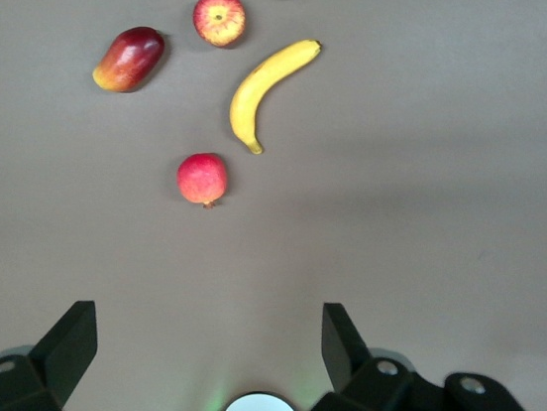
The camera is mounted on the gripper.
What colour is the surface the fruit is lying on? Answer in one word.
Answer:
Grey
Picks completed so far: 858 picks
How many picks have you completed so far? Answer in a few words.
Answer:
858 picks
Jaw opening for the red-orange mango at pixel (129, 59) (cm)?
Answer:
The true width of the red-orange mango at pixel (129, 59) is 6.5 cm.
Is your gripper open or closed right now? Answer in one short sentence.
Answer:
My gripper is open, with a wide gap between its fingers.
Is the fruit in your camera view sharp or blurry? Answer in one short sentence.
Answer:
The fruit looks fairly sharp and easy to make out.
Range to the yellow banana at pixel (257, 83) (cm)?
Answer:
From the lens, the yellow banana at pixel (257, 83) is about 56.9 cm away.
